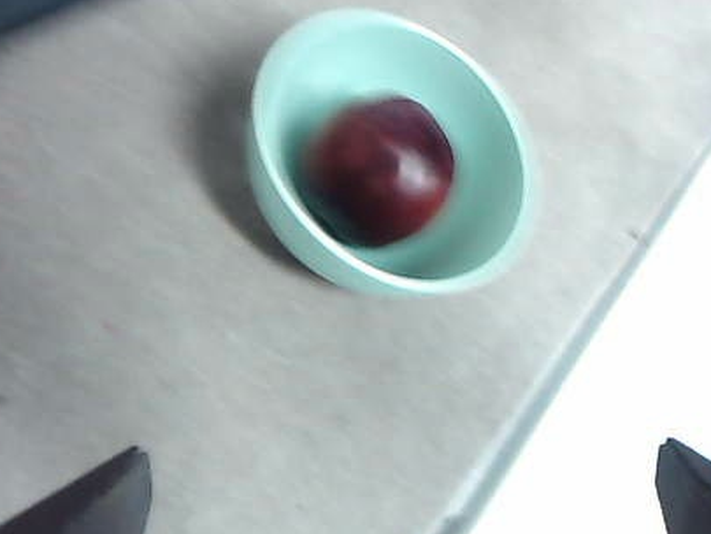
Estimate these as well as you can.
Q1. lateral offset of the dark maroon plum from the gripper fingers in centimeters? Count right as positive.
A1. -1.1

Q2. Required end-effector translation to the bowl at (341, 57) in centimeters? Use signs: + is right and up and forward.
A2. [-2.9, 3.9, 24.1]

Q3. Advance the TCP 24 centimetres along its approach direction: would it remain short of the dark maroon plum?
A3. no

